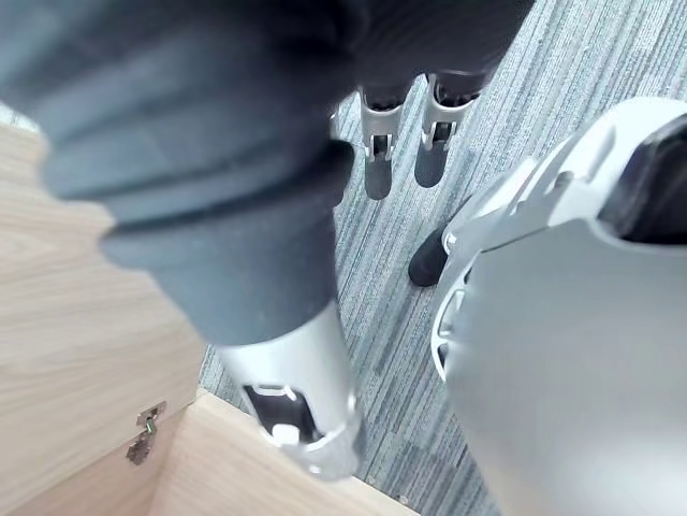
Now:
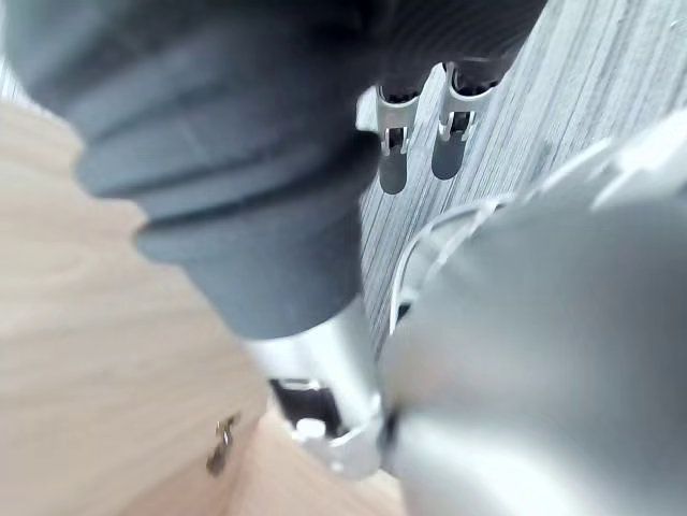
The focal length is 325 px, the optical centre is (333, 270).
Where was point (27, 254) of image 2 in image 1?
out of view
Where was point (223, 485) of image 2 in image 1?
[148, 472]
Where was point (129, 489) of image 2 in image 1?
[36, 483]
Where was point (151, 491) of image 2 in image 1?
[63, 484]
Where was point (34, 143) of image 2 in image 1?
out of view
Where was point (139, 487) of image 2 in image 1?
[48, 480]
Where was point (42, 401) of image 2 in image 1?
out of view
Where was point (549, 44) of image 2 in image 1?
hidden
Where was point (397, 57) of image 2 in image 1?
on the gripper
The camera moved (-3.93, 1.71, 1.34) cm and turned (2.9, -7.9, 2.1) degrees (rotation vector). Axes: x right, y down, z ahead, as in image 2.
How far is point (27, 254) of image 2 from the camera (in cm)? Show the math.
Match in image 1: out of view, so can't triangulate
Depth ≈ 28.0 cm
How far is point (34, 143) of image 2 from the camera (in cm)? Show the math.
Match in image 1: out of view, so can't triangulate
Depth ≈ 27.2 cm
